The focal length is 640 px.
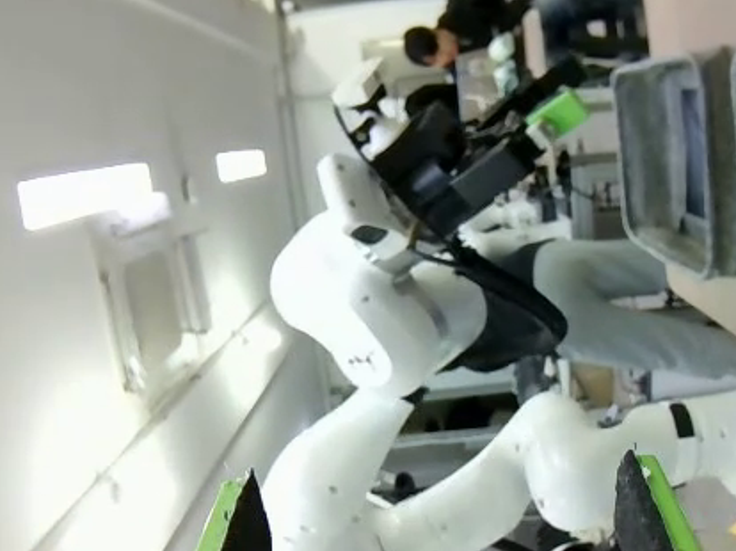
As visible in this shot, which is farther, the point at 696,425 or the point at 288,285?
the point at 696,425

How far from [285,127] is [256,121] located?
0.992m

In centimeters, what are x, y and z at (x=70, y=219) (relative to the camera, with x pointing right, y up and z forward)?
(-124.9, 24.3, 253.8)

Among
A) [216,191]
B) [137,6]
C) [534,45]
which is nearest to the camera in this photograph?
[534,45]

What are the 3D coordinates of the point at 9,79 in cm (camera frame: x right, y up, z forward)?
(-138.3, 76.1, 217.0)

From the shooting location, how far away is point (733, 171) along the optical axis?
52.5cm

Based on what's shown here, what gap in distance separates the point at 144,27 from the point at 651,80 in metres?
3.327

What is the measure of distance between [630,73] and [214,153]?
3.958 metres

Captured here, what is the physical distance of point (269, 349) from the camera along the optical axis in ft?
16.338

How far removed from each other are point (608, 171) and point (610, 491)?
174.2 cm

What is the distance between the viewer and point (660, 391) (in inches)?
89.89

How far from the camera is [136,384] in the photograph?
283.4cm

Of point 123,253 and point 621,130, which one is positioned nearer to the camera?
point 621,130

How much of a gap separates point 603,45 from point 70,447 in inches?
125.05

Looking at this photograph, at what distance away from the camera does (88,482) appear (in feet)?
7.722

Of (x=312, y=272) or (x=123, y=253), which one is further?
(x=123, y=253)

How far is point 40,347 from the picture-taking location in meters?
2.219

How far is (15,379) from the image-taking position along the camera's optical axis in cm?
204.2

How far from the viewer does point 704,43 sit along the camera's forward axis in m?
0.654

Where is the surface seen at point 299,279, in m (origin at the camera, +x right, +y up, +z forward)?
(-0.062, -0.004, 0.583)

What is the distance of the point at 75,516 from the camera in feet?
7.193

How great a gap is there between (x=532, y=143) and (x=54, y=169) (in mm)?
2507

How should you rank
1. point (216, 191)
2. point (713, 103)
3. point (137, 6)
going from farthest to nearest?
point (216, 191)
point (137, 6)
point (713, 103)
